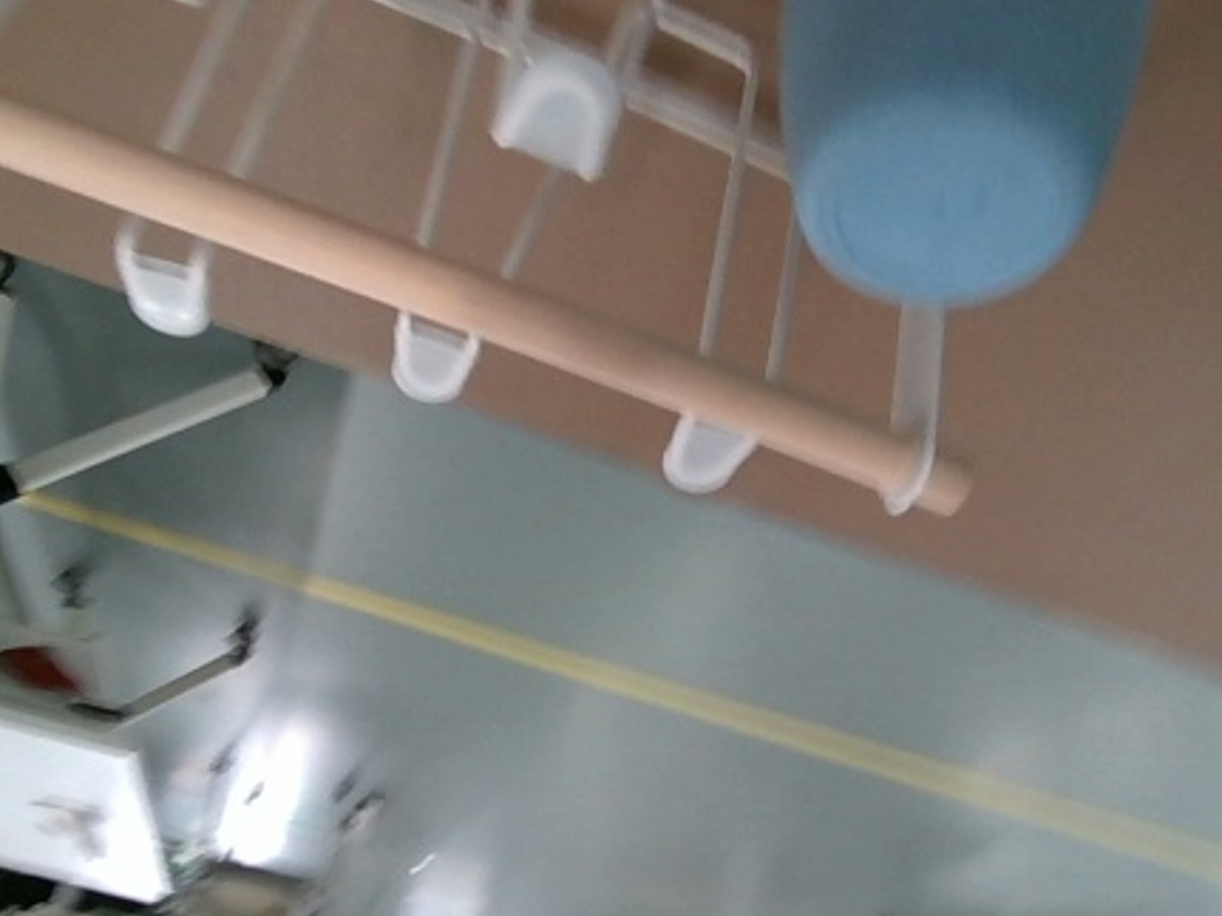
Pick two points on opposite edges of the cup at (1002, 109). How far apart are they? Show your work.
Actual span ≈ 6.4 cm
Edge pixels: (783, 109), (1127, 109)
Span in the image = 1127 - 783 = 344 px
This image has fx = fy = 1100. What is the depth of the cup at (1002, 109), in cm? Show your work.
Depth = focal length × actual span / span in the image = 1100 × 6.4 / 344 = 20.5 cm
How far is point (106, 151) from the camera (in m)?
0.22
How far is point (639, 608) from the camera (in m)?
2.44
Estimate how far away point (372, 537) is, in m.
2.42
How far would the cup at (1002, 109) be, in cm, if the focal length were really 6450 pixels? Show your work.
Depth = focal length × actual span / span in the image = 6450 × 6.4 / 344 = 120.0 cm
